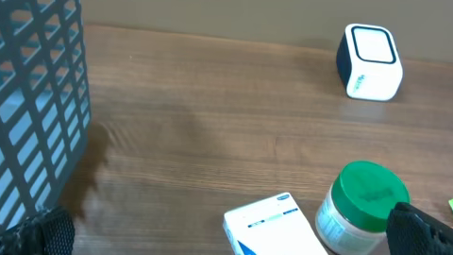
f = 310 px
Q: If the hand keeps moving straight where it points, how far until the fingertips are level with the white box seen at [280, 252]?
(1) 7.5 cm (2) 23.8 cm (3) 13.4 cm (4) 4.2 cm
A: (3) 13.4 cm
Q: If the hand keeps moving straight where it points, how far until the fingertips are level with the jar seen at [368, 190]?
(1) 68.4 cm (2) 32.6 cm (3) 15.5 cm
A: (3) 15.5 cm
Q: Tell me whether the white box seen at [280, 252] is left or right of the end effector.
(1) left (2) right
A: (2) right
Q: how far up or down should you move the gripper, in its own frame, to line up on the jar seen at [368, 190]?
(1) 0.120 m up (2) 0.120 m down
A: (2) 0.120 m down
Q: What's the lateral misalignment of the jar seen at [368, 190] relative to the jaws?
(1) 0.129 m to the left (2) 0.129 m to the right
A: (2) 0.129 m to the right
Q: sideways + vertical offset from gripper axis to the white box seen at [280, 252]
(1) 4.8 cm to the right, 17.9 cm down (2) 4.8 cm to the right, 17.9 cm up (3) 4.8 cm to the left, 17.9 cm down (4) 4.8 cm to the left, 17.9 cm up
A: (1) 4.8 cm to the right, 17.9 cm down
